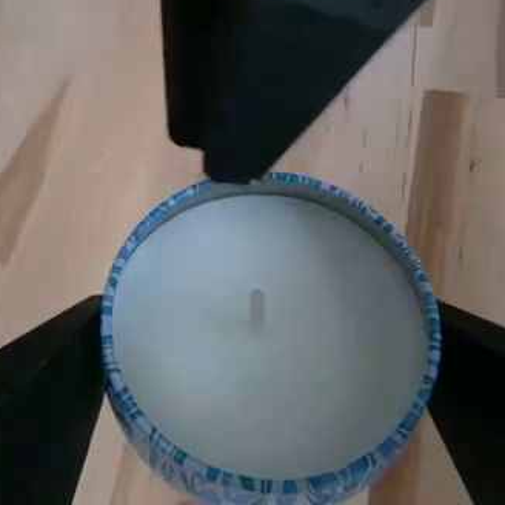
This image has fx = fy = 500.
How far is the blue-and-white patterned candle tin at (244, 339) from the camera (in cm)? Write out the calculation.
Physical size ≈ 6.1 cm
Endpoints: (102, 339), (439, 339)
Size in pixels = 439 - 102 = 337 px
Distance = focal length × physical size / size in pixels = 500 × 6.1 / 337 = 9.1 cm
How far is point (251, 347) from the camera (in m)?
0.096
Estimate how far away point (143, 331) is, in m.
0.095
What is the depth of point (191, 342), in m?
0.096
